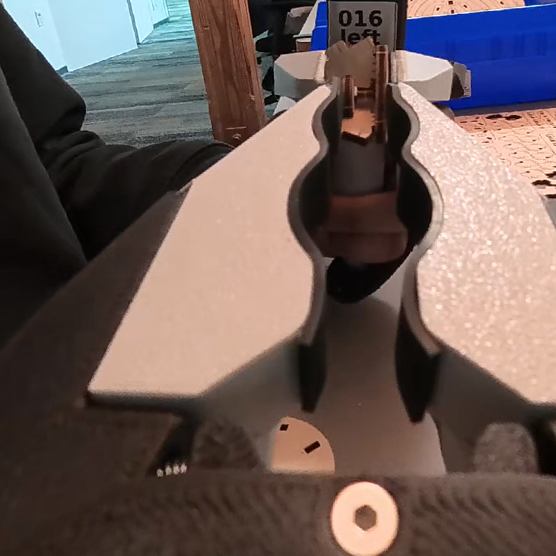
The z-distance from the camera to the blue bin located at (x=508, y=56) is 49.3 cm.
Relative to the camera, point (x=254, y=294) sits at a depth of 8.1 cm.
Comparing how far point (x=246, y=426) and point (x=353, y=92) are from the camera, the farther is point (x=353, y=92).
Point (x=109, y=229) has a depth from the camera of 36.8 cm.
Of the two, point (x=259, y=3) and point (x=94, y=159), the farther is point (x=259, y=3).
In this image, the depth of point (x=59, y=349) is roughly 7.9 cm.
